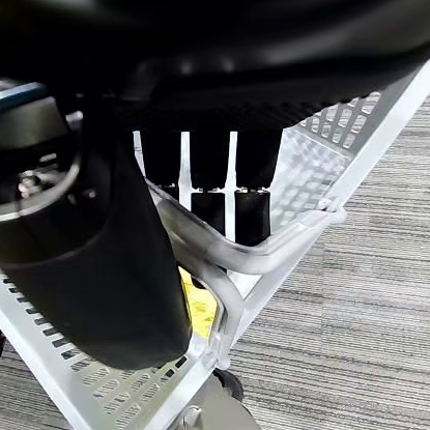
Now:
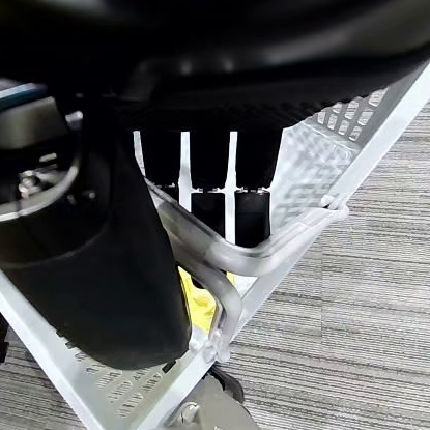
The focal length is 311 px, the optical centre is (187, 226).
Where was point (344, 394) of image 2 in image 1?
[344, 392]
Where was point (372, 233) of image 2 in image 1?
[375, 230]
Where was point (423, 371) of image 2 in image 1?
[423, 370]
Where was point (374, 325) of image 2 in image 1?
[375, 323]
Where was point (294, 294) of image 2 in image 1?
[295, 291]
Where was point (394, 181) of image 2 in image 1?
[398, 177]
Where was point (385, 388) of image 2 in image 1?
[385, 386]
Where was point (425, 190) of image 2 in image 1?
[429, 186]
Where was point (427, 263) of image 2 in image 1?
out of view
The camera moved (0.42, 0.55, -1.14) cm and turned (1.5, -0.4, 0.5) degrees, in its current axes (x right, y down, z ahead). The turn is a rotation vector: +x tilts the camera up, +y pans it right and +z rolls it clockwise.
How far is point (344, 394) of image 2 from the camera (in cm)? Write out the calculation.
Same point in image 1: (344, 392)
Lens distortion: small
Without the rotation = (344, 392) rotated by (-1.5, 0.4, -0.5) degrees = (351, 402)
Shift in y = 402 - 394 = 8 px, too small to triangulate
Estimated depth ≈ 52.0 cm
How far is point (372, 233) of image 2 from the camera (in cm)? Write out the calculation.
Same point in image 1: (375, 230)
Lens distortion: small
Without the rotation = (375, 230) rotated by (-1.5, 0.4, -0.5) degrees = (378, 237)
Shift in x = 378 - 372 = 6 px, too small to triangulate
Estimated depth ≈ 59.7 cm
